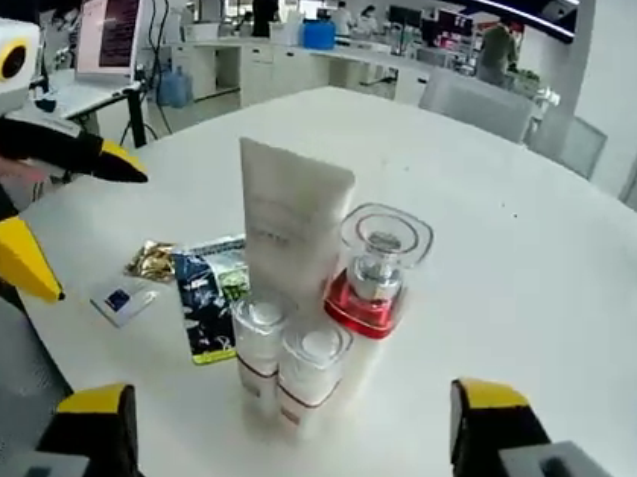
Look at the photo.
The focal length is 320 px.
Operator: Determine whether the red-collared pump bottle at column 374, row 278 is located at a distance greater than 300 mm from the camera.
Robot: no
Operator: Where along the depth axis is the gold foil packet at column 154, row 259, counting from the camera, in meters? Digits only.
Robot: 0.332
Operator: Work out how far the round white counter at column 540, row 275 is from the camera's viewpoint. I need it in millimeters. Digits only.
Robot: 376
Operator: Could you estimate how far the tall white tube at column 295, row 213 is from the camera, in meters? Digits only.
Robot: 0.146
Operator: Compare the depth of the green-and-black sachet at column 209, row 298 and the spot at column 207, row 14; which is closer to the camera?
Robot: green-and-black sachet at column 209, row 298
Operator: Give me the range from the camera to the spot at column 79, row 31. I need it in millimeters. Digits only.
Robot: 542
